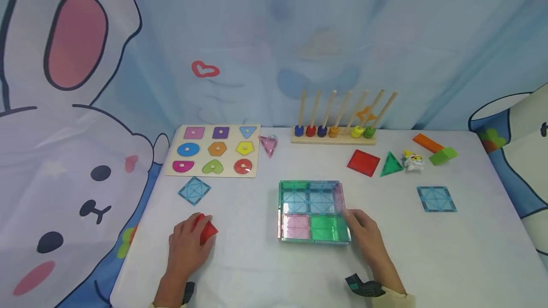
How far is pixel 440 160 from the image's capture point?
560 millimetres

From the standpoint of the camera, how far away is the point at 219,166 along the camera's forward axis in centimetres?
66.0

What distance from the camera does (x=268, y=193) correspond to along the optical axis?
604 millimetres

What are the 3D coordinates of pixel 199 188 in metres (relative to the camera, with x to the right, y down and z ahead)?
(-0.206, 0.121, 0.630)

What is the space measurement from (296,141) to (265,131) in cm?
11.2

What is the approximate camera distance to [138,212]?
57.8cm

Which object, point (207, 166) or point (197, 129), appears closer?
point (207, 166)

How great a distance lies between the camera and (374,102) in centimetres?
54.5

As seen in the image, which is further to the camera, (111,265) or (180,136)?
(180,136)

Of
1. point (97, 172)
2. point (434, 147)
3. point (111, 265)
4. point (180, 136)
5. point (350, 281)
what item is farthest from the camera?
point (180, 136)

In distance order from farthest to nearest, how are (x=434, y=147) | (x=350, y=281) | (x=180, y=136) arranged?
1. (x=180, y=136)
2. (x=434, y=147)
3. (x=350, y=281)

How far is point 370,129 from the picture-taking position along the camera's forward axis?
61.8cm

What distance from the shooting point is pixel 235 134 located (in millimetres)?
715

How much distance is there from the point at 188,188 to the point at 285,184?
303mm

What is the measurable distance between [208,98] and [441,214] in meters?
0.733

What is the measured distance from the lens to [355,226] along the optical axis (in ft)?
1.448

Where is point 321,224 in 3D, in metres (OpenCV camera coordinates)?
(0.146, 0.209, 0.541)

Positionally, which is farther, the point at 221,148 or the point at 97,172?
the point at 221,148

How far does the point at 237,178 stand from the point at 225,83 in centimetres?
31.0

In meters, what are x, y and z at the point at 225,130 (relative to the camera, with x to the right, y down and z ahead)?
(-0.146, -0.093, 0.729)

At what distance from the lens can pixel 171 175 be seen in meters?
0.658

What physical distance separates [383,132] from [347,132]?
0.118 metres

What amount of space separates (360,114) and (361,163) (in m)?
0.159
